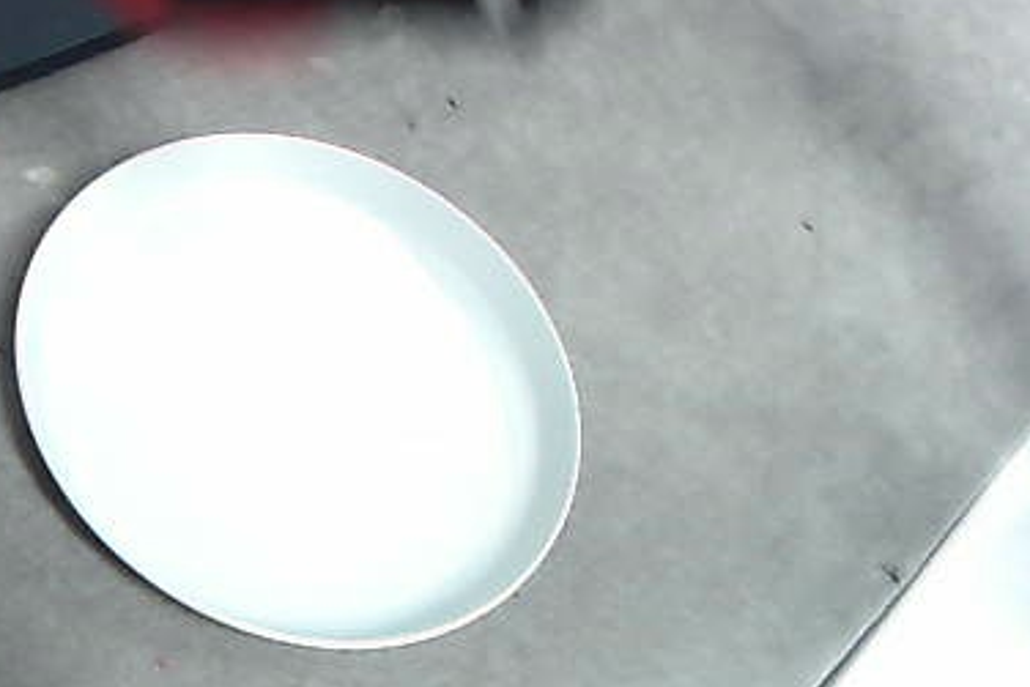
Planning a pinch grasp on the plate at (299, 387): how wide is it?

I'd say 19 centimetres.

